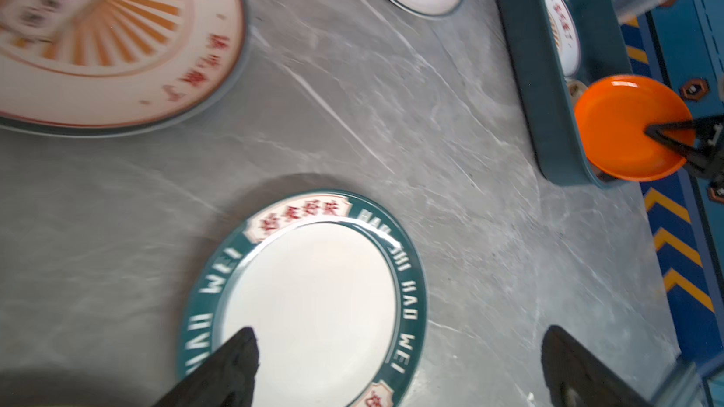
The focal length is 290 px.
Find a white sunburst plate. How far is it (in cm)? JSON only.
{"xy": [142, 62], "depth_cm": 19.5}
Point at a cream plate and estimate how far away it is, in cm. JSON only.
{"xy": [562, 23], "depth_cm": 50.9}
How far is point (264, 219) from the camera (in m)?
0.207
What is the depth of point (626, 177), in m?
0.410
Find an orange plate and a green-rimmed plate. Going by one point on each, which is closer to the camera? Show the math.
Orange plate: at (626, 102), depth: about 43.9 cm
Green-rimmed plate: at (314, 275), depth: about 23.0 cm
Compare the depths: 23.0 < 43.9
Closer to the camera: green-rimmed plate
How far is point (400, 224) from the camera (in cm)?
26.3
